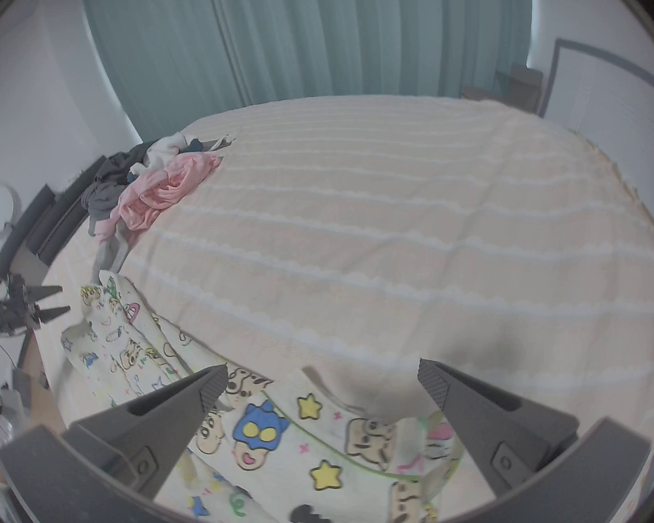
In camera coordinates, the surface at 503,259 has a depth of 20.4 cm.
The surface at 425,335 lies at a distance from the surface at 222,242 of about 30.6 cm.
The surface at 493,177 appears at a camera distance of 28.1 cm.
Seen from the camera, the surface at 417,154 lies at a depth of 38.2 cm.
From the surface at 349,371 to the surface at 191,271 it is 26.2 cm.
In the real scene, the surface at 417,154 and the surface at 503,259 are separated by 28.6 cm, point to point.
The camera sees the surface at 425,335 at a depth of 18.3 cm.
